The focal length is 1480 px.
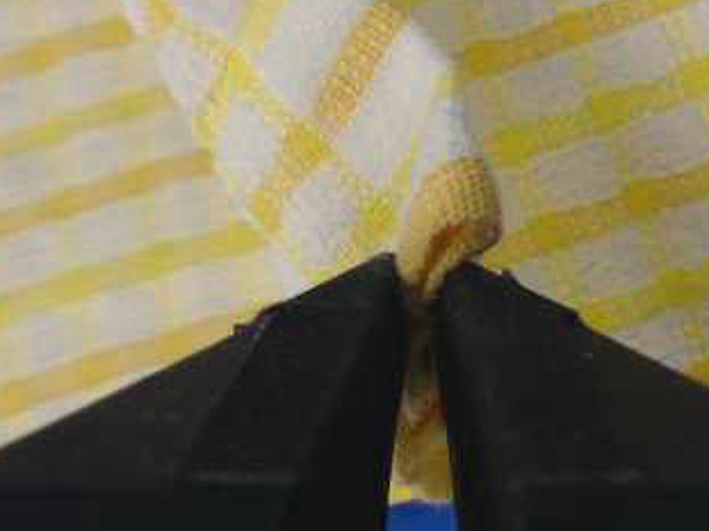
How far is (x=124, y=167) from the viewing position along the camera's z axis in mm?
225

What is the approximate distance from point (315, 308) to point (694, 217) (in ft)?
0.308

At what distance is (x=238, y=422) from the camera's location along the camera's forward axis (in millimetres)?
99

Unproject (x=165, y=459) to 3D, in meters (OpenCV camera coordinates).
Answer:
(-0.012, 0.012, 0.092)

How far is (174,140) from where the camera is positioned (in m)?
0.223

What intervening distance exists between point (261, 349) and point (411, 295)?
0.030 meters

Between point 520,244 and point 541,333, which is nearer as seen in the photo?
point 541,333

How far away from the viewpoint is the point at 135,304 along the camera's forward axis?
0.716 ft

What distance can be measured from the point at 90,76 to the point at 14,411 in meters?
0.052

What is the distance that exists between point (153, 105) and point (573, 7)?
6.5 centimetres

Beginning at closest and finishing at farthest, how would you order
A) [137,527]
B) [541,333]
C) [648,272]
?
[137,527], [541,333], [648,272]

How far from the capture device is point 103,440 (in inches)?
3.74

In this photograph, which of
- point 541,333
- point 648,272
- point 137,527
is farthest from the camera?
point 648,272

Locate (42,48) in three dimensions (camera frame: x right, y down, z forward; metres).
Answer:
(-0.048, -0.033, 0.232)

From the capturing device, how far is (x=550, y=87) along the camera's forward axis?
215 mm

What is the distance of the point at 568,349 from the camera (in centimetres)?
11.6

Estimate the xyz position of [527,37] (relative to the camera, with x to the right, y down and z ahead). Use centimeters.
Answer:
(2.6, -3.4, 21.7)

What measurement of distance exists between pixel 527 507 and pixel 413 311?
5.6cm

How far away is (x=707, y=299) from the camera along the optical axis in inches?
8.02

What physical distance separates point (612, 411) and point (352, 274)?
45 millimetres

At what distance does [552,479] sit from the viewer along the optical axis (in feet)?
0.293
